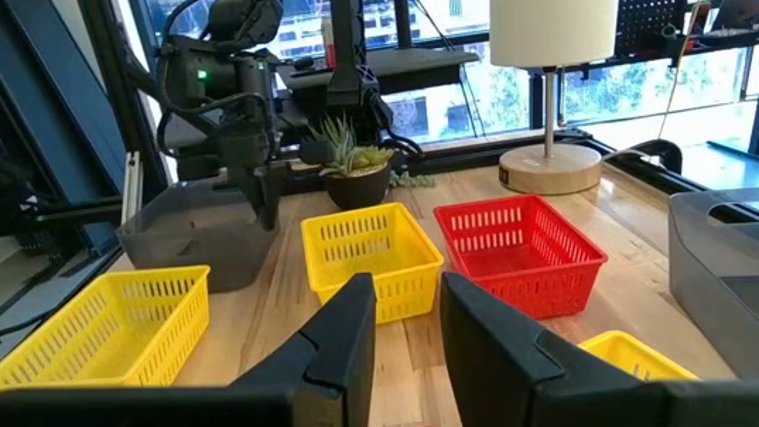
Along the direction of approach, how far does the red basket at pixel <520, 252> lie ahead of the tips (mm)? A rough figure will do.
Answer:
About 345 millimetres
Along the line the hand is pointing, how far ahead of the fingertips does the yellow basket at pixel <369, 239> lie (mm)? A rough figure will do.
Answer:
About 382 millimetres
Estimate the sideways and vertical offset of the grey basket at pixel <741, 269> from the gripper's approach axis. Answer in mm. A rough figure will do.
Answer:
Right: 302 millimetres and down: 119 millimetres
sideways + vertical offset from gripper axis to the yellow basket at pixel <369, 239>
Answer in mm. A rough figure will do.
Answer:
Left: 5 millimetres and down: 155 millimetres
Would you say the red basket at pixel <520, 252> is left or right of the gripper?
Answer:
Right
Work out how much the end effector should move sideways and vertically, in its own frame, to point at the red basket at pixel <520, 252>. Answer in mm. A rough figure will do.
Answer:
Right: 155 millimetres and down: 153 millimetres
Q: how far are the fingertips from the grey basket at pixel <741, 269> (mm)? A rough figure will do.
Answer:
About 405 millimetres
